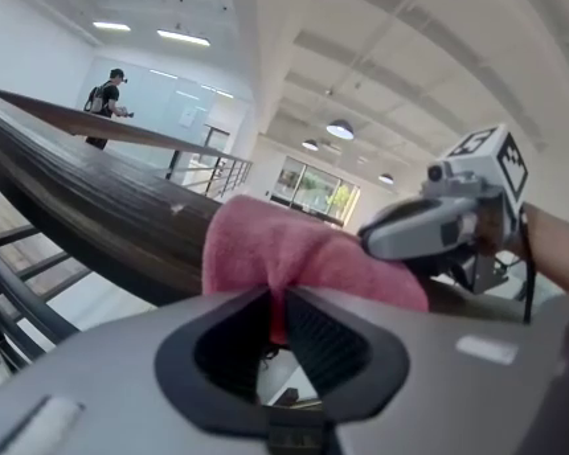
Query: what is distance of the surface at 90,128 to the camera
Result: The surface at 90,128 sits about 0.439 m away.
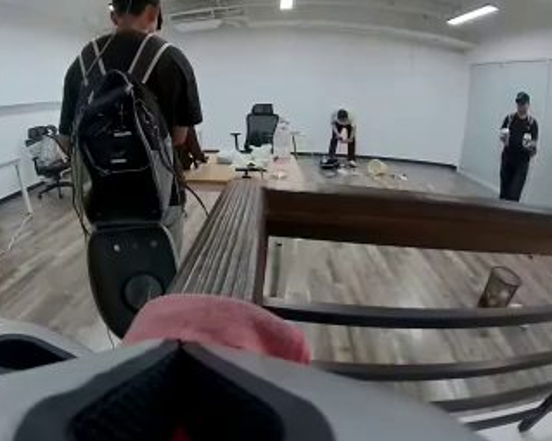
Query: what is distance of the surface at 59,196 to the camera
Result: The surface at 59,196 sits about 2.753 m away.
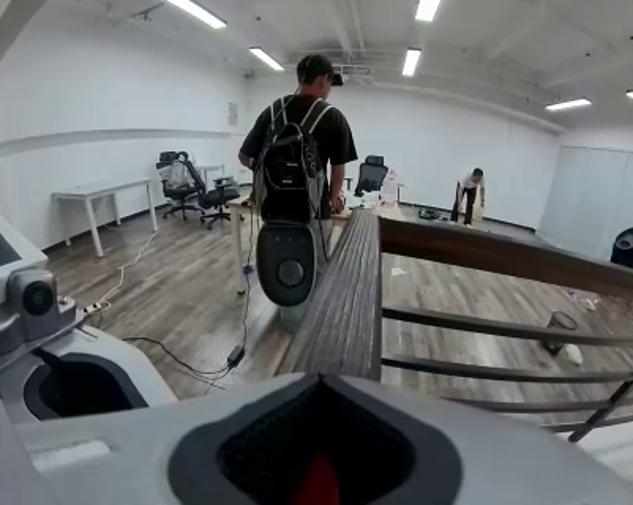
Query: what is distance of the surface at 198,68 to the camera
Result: The surface at 198,68 sits about 3.618 m away.
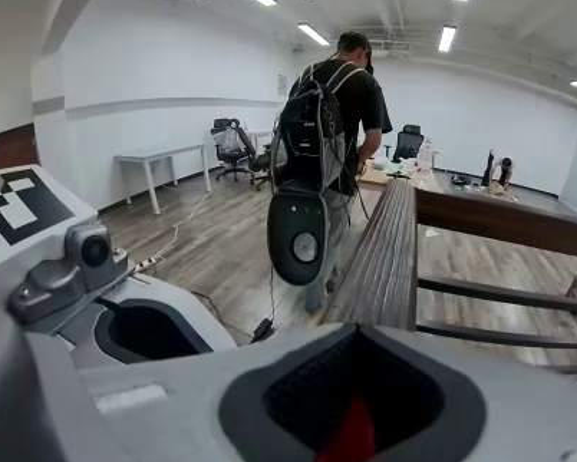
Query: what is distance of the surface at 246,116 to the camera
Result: The surface at 246,116 sits about 4.468 m away.
